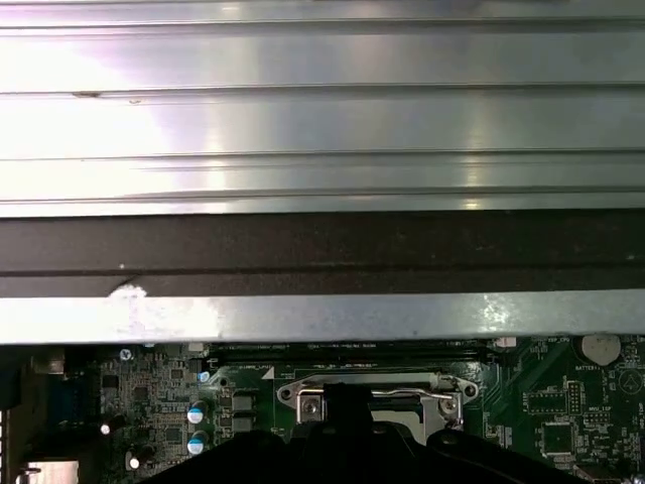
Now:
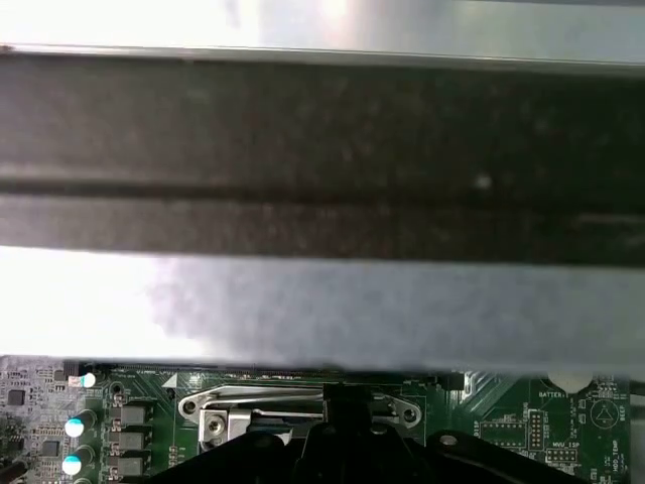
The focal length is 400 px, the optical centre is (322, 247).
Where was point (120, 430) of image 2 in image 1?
[229, 416]
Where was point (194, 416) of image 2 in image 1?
[290, 402]
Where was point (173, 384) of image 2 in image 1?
[271, 376]
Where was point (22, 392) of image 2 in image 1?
[145, 389]
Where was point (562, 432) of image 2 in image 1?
[596, 398]
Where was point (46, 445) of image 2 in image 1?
[168, 431]
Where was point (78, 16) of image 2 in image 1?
[161, 65]
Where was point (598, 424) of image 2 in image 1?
[625, 390]
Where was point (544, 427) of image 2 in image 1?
[581, 394]
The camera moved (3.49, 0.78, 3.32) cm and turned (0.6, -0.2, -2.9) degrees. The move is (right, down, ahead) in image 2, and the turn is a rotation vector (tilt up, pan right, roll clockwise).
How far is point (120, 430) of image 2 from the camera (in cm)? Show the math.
In image 1: (229, 416)
Lens distortion: small
Corrected for the turn = (229, 416) rotated by (-0.6, 0.2, 2.9) degrees = (221, 416)
Disparity in x = 221 − 120 = 101 px
Pixels from centre = 221 − 322 = -101 px
Depth = (focal length × move right − pixels from centre × move ahead) ÷ disparity = (400 × 3.49 − (-101) × 3.32) ÷ 101 = (1396 − (-335.32)) ÷ 101 = 1731.32 ÷ 101 = 17.1 cm
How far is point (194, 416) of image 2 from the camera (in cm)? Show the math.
In image 1: (290, 402)
Lens distortion: small
Corrected for the turn = (290, 402) rotated by (-0.6, 0.2, 2.9) degrees = (283, 405)
Disparity in x = 283 − 194 = 89 px
Pixels from centre = 283 − 322 = -39 px
Depth = (focal length × move right − pixels from centre × move ahead) ÷ disparity = (400 × 3.49 − (-39) × 3.32) ÷ 89 = (1396 − (-129.48)) ÷ 89 = 1525.48 ÷ 89 = 17.1 cm
